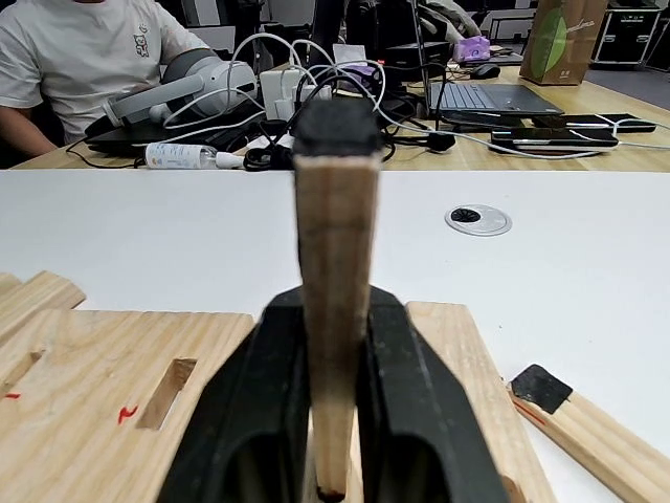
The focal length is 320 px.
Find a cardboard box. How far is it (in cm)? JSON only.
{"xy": [566, 25], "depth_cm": 81.8}
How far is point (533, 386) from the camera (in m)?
0.16
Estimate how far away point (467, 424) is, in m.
0.06
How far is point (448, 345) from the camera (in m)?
0.17
